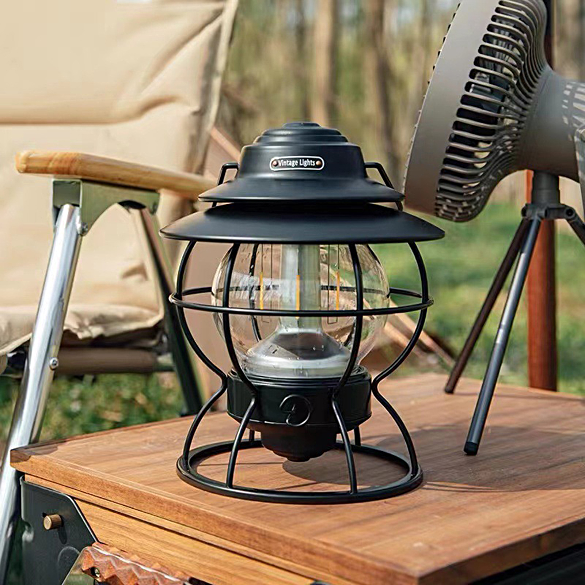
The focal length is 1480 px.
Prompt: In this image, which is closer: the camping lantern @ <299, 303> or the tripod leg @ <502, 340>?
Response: the camping lantern

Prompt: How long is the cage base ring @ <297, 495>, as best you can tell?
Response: 14.5 centimeters

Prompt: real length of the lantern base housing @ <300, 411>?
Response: 8.5 centimeters

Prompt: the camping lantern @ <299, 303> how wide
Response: 15.5 centimeters

